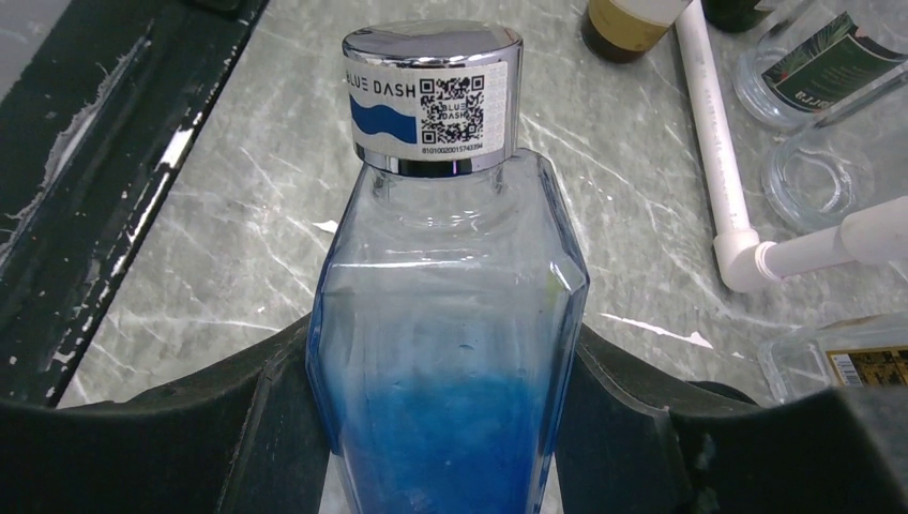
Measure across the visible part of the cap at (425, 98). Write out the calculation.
Real span ≈ 3.1 cm
Opposite edges: (350, 98), (517, 98)
Span in the image = 517 - 350 = 167 px
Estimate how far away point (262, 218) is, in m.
0.333
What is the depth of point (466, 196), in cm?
9.2
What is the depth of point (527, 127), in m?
0.401
